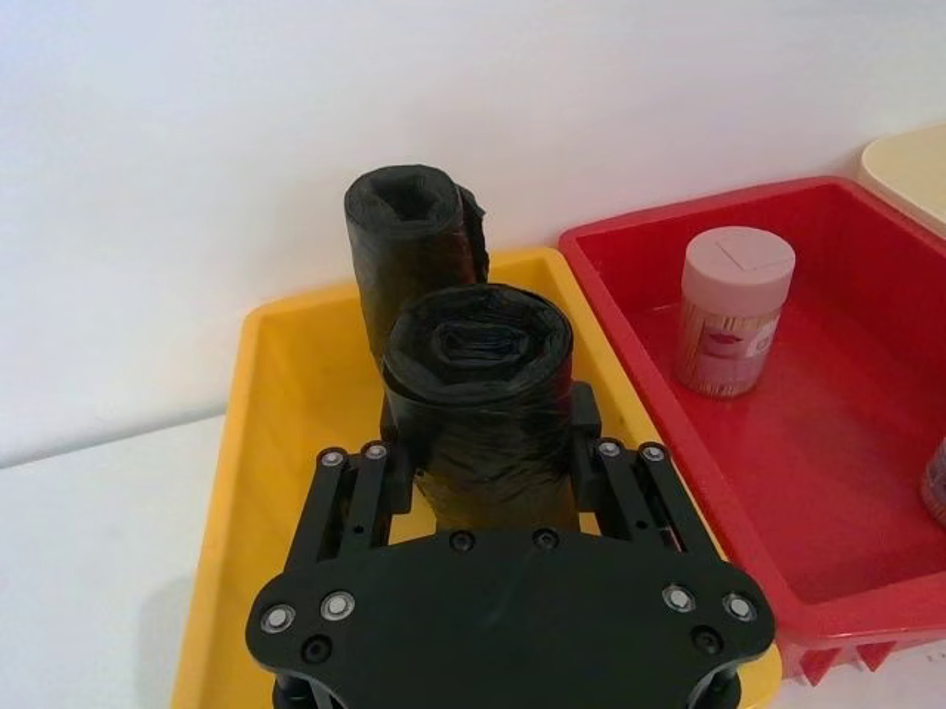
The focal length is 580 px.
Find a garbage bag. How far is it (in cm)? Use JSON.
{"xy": [416, 222], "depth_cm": 20.0}
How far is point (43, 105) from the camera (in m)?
0.24
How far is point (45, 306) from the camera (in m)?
0.29
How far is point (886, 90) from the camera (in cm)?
35.8
